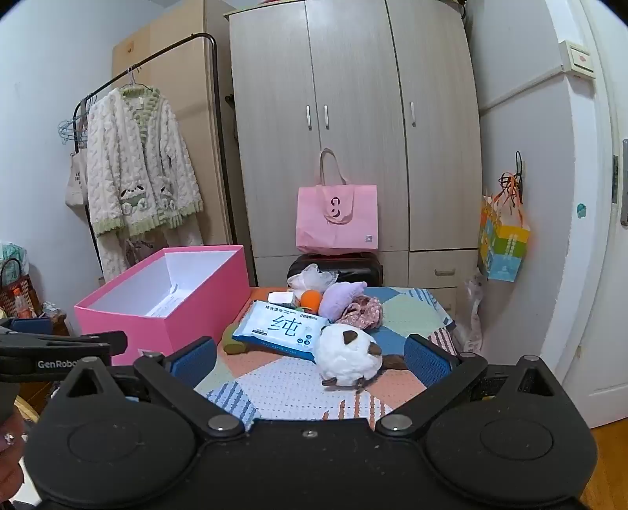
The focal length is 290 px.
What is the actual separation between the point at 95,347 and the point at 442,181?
1280mm

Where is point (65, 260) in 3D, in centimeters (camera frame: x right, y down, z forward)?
(-135.8, -6.7, 120.6)

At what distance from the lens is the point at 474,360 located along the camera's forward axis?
83mm

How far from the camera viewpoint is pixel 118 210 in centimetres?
92.7

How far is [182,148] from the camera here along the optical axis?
1.184 metres

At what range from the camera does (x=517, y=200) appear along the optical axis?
2.479 feet

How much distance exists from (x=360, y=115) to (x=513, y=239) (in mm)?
758

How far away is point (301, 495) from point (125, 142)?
1281 millimetres

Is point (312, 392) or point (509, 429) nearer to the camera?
point (509, 429)

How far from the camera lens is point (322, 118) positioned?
108.7cm

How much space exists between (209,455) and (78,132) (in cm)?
182.0

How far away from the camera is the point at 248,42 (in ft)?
3.214

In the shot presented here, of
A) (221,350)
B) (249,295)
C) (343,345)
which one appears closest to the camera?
(343,345)

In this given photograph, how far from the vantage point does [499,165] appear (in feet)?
3.067

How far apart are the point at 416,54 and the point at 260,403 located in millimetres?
1335

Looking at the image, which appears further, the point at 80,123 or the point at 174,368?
the point at 80,123

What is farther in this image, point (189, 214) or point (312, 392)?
point (189, 214)

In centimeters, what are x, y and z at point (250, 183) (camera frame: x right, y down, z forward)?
(-26.1, -39.5, 122.6)

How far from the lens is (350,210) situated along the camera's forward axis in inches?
43.65

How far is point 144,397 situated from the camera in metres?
0.073

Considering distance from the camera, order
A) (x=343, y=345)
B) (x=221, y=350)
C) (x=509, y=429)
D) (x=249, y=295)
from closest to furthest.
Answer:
(x=509, y=429), (x=343, y=345), (x=221, y=350), (x=249, y=295)

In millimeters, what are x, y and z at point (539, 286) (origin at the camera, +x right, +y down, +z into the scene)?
(683, 40, 673)

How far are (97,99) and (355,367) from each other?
67.56 inches
